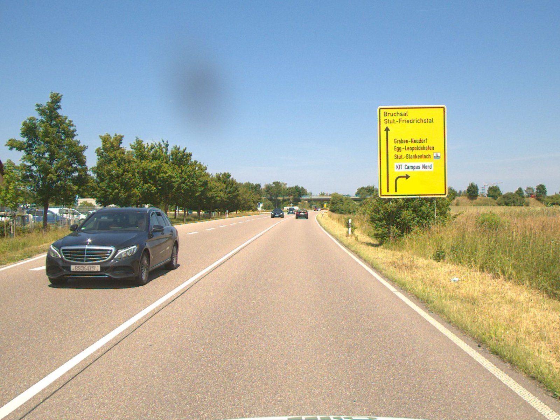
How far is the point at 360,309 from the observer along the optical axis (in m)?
8.46

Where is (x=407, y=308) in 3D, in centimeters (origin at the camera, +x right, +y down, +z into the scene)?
(202, 147, 884)

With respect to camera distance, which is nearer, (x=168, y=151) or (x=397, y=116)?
(x=397, y=116)

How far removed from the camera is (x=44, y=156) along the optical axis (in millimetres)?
35069

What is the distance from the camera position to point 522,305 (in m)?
8.61

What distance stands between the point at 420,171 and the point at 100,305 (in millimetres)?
16438

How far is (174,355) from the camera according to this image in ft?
19.4

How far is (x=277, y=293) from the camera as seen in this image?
1018 centimetres

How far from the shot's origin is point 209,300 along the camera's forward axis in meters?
9.38

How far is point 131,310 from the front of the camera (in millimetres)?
8331

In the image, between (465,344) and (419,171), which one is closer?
(465,344)

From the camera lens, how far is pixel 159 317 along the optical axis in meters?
7.84

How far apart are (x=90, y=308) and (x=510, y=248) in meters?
9.16

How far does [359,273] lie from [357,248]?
6.76 metres

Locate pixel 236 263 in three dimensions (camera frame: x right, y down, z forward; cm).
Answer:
(-118, 138, 1543)

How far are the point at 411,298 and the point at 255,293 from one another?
271cm

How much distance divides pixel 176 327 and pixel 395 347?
275 cm

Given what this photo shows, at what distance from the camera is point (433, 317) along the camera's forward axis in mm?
7999

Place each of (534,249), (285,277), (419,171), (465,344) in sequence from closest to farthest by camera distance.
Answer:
(465,344) < (534,249) < (285,277) < (419,171)

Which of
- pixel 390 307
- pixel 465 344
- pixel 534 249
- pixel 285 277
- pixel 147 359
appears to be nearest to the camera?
pixel 147 359

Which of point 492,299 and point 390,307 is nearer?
point 390,307

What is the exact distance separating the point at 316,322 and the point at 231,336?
53.7 inches

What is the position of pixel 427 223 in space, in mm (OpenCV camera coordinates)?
(5113, 441, 19337)
